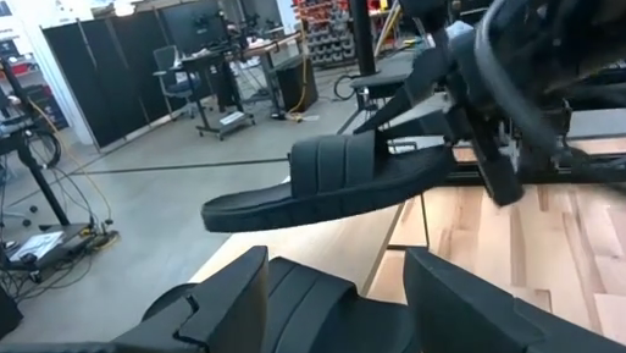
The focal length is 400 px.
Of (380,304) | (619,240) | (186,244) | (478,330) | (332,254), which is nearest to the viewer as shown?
(478,330)

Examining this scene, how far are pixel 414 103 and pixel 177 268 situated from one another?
244.0 cm

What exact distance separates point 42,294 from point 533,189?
298.8cm

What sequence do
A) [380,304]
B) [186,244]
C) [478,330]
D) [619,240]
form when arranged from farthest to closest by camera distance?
[186,244]
[619,240]
[380,304]
[478,330]

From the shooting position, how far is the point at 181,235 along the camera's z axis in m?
2.868

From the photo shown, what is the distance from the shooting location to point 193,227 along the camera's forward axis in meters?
2.927

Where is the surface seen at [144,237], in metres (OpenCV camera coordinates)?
(-1.294, 0.468, 2.970)

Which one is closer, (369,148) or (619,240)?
(369,148)

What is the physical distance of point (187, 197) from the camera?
3462mm

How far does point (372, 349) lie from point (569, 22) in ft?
0.785

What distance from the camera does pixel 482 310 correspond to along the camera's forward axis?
6.9 cm

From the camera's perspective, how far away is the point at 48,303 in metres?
2.448

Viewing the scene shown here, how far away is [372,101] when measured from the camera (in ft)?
4.212

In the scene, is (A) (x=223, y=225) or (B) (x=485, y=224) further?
(B) (x=485, y=224)

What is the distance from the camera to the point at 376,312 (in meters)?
0.282

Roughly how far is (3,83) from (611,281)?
128.92 inches

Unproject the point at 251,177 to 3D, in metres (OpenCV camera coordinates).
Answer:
(-0.544, 0.013, 3.504)

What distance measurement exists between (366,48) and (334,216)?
1.015m

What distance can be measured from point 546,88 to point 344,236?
0.235 m

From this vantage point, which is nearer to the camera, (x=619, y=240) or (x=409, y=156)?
(x=409, y=156)

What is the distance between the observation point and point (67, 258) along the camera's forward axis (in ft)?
9.530

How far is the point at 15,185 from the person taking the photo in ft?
12.486

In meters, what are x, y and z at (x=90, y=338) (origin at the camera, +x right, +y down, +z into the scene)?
(-1.195, 0.872, 2.037)
